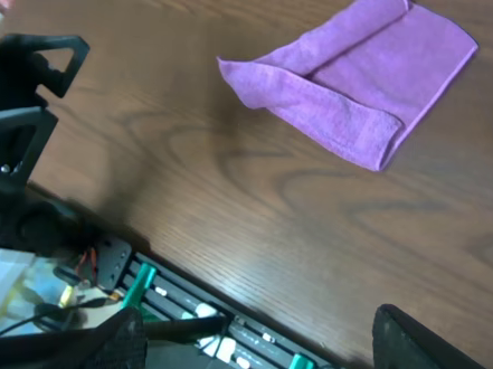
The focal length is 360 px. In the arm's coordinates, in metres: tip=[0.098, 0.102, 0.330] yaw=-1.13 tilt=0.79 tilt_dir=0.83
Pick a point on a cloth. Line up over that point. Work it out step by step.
Cloth: pixel (352, 83)
Spot straight below the gripper: (365, 314)
Gap right in the image: about 0.006 m (as if seen from straight overhead; perspective puts the point's pixel left of the landing spot)
Gap up in the image: about 0.288 m
Image right, in the arm's axes = (cos(yaw), sin(yaw)) = (cos(-1.13), sin(-1.13)) = (0.427, -0.904)
Image up, in the arm's axes = (-sin(yaw), cos(yaw)) = (0.904, 0.427)
Move = gap right * image right + gap up * image up = 0.006 * (0.427, -0.904) + 0.288 * (0.904, 0.427) = (0.263, 0.118) m
Target = tip + move = (0.098, 0.102) + (0.263, 0.118) = (0.361, 0.220) m
Length of the move = sqrt(0.263^2 + 0.118^2) = 0.288 m
Lined up to begin with (within 0.02 m)? 0.288 >= 0.02, so no
